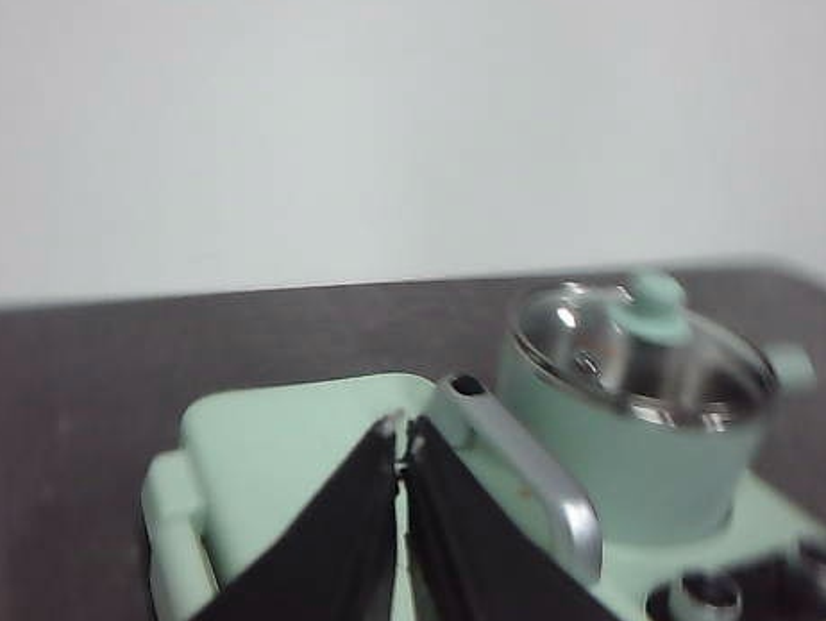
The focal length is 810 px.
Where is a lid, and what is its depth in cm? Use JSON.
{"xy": [628, 348], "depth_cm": 47.6}
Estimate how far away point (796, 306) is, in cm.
98.9
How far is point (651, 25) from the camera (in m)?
0.916
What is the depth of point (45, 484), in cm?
51.4
